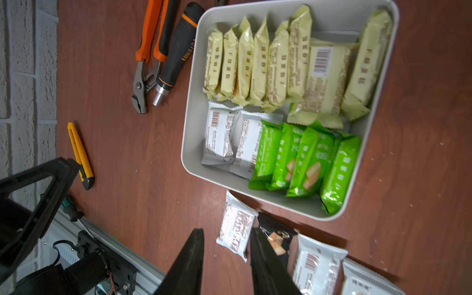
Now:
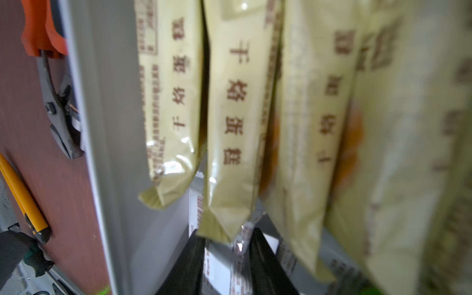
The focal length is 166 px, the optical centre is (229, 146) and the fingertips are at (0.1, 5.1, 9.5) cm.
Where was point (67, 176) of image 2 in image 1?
[128, 130]
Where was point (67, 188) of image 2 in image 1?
[124, 139]
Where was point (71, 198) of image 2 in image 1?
[125, 145]
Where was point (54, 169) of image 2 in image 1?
[118, 127]
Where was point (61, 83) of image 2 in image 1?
[147, 74]
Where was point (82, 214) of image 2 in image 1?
[131, 156]
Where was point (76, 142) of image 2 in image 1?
[147, 104]
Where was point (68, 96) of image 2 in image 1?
[149, 80]
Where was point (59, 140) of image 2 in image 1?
[136, 103]
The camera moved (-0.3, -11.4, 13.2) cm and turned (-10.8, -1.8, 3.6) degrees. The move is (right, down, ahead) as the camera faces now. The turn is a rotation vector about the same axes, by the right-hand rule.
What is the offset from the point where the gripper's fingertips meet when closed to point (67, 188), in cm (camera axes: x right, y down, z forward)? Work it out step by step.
Match in image 1: (124, 139)
Lens distortion: small
Without the rotation = (124, 139) rotated by (10.8, 1.8, -3.6) degrees = (128, 114)
Shift in y = 114 - 188 = -74 px
Pixels from centre = 114 - 146 = -32 px
Depth = (focal length · move down - pixels from centre · move ahead) / shift = (166 · (-11.4) - (-32) · 13.2) / (-74) = (-1892.4 - (-422.4)) / (-74) = -1470 / (-74) = 19.9 cm
Right of the camera ≈ -19.6 cm
Down from the camera ≈ 4.8 cm
Offset = (right, down, depth) - fingertips = (-19.6, 4.8, 19.9) - (0.1, 5.1, 9.5) = (-19.7, -0.3, 10.4) cm
Between the fingers? no
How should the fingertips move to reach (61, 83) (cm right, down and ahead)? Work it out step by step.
Match in image 1: (147, 74)
Lens distortion: small
Without the rotation = (147, 74) rotated by (10.8, 1.8, -3.6) degrees = (139, 41)
Shift in x = 139 - 61 = 78 px
Pixels from centre = 139 - 229 = -90 px
Depth = (focal length · move right - pixels from centre · move ahead) / shift = (166 · (-0.3) - (-90) · 13.2) / 78 = (-49.8 - (-1188)) / 78 = 1138.2 / 78 = 14.6 cm
Right of the camera ≈ -14.9 cm
Down from the camera ≈ -5.2 cm
Offset = (right, down, depth) - fingertips = (-14.9, -5.2, 14.6) - (0.1, 5.1, 9.5) = (-15.0, -10.3, 5.1) cm
Between the fingers? no
